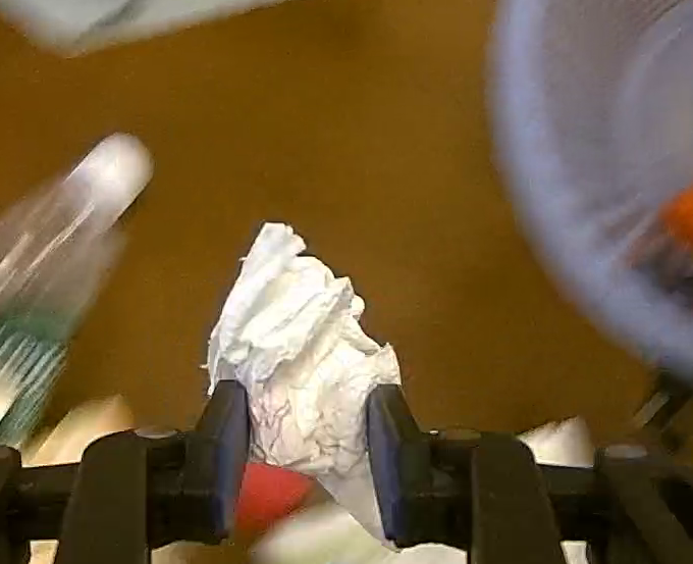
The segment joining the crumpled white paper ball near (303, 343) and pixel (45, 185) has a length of 11.2 inches.
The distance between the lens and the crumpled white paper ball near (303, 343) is 5.8 inches.
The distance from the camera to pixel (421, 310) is 15.1 inches.
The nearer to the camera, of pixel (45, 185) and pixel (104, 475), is pixel (104, 475).
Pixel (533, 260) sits 16.4 inches from the camera.
